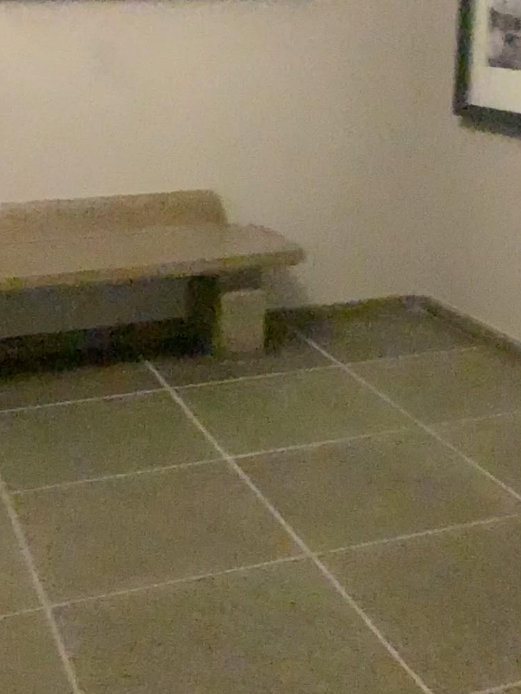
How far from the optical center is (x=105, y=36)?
4.29 metres

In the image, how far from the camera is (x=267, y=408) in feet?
12.9

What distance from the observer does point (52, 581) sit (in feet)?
9.12

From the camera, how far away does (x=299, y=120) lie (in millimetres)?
4653

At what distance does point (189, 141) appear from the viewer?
4.52 metres

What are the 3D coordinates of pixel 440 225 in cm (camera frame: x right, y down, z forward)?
(79, -53, 489)

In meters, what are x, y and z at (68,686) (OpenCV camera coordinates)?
(-0.41, 0.73, 2.35)

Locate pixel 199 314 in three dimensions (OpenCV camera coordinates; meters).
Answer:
(-0.25, -0.13, 4.52)

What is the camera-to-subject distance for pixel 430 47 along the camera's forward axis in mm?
4707

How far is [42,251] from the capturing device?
4130 millimetres

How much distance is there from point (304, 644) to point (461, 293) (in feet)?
8.50

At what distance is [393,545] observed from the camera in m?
2.95

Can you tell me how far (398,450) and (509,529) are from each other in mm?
611

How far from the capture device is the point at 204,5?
4.38m
